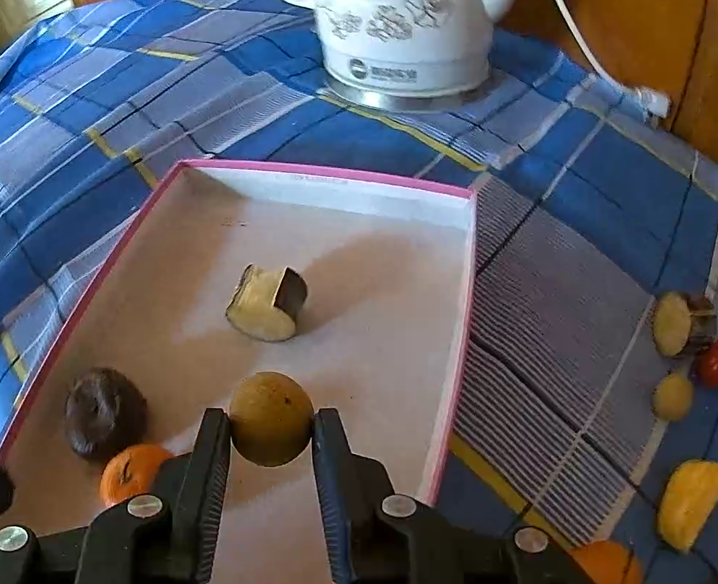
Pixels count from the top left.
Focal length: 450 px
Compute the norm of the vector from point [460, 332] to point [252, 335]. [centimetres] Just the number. 9.8
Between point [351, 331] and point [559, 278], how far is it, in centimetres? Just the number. 12.4
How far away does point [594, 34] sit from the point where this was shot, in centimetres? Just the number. 34.6
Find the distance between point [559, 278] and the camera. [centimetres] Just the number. 23.7
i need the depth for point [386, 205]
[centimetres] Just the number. 25.3
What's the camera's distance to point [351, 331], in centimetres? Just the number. 21.8
